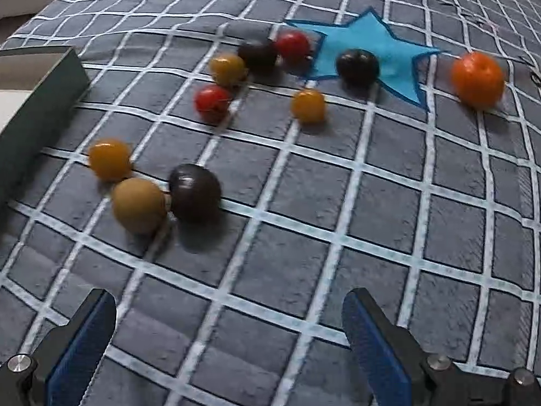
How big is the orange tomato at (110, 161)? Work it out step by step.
Real span ~ 2.3 cm
Opposite edges: (108, 139), (112, 183)
Span in the image = sqrt((112 - 108)**2 + (183 - 139)**2) = 44 px
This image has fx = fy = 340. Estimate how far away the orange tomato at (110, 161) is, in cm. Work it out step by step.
Distance = focal length * real span / span in the image = 340 * 2.3 / 44 = 17.8 cm
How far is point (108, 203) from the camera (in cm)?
17.2
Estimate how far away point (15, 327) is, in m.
0.14
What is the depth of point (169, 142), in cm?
18.8
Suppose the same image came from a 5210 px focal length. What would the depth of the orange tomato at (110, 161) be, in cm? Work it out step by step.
Distance = focal length * real span / span in the image = 5210 * 2.3 / 44 = 272.3 cm
